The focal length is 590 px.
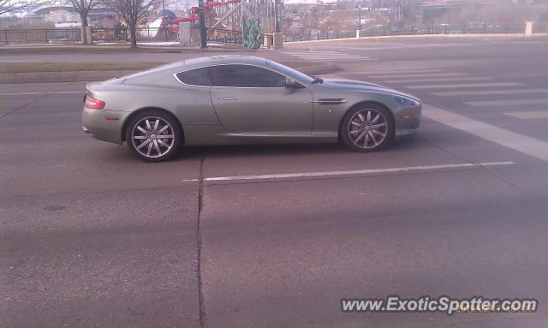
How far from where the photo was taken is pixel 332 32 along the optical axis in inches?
2975

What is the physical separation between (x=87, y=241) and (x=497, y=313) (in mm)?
3562

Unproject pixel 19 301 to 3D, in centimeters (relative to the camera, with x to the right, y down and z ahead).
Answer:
(-188, 101, 438)

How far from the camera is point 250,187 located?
280 inches

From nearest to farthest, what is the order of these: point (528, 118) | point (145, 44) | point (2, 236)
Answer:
point (2, 236) < point (528, 118) < point (145, 44)

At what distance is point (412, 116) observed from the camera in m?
8.75

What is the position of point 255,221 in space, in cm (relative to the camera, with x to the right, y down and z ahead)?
(-18, 57, 593)

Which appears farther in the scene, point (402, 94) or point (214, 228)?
point (402, 94)

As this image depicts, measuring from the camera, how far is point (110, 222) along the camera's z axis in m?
5.99

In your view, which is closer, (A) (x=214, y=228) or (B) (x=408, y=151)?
(A) (x=214, y=228)

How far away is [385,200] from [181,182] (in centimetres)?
251

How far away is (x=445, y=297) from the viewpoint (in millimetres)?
4340

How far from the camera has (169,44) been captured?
41812mm

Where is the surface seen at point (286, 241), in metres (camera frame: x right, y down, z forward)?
(0.11, 0.70, 5.41)

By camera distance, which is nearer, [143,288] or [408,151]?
[143,288]

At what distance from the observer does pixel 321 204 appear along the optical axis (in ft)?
21.1

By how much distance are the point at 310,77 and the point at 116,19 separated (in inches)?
2688

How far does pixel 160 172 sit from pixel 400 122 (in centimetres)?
352

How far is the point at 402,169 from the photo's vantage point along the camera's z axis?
7816mm

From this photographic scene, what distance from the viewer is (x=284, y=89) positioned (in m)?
8.36

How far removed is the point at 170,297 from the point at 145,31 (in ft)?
176

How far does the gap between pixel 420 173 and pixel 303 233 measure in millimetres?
2623

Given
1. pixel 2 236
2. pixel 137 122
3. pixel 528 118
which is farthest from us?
pixel 528 118
